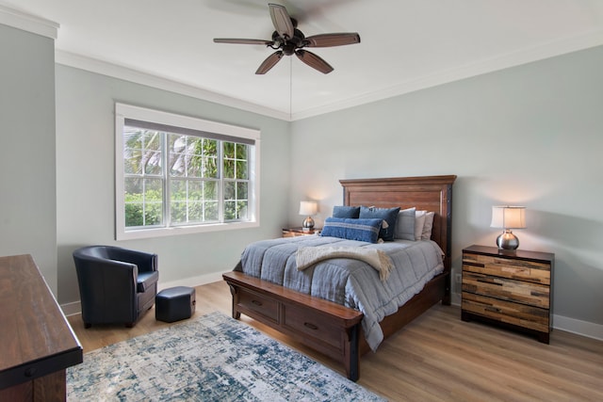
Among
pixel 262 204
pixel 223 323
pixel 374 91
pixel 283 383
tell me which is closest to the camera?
pixel 283 383

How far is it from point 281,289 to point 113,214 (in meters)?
2.26

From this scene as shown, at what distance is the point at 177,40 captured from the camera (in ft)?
9.23

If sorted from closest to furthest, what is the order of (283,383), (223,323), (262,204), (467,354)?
(283,383), (467,354), (223,323), (262,204)

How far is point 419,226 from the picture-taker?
11.5 feet

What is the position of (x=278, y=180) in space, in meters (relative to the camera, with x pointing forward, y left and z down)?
(5.33, 0.41, -0.37)

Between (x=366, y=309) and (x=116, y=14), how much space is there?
3.05 meters

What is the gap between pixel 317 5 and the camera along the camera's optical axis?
2.31m

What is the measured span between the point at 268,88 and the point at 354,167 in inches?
66.1

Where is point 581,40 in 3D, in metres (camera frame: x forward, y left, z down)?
(2.75, -2.58, -1.48)

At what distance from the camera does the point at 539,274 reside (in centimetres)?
265

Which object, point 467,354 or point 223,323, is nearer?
point 467,354

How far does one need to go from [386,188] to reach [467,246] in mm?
1196

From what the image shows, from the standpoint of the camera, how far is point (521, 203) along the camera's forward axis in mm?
3115

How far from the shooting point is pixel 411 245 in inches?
124

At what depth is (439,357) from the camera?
2391 millimetres

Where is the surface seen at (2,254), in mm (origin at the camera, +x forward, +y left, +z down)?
(2410, 2409, 433)

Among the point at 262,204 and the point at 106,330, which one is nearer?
the point at 106,330

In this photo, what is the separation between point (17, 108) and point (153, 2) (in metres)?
1.45

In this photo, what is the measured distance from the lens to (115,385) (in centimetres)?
202

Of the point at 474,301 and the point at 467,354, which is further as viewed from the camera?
the point at 474,301

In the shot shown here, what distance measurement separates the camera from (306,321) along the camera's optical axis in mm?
2387

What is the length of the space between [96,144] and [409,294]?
363cm
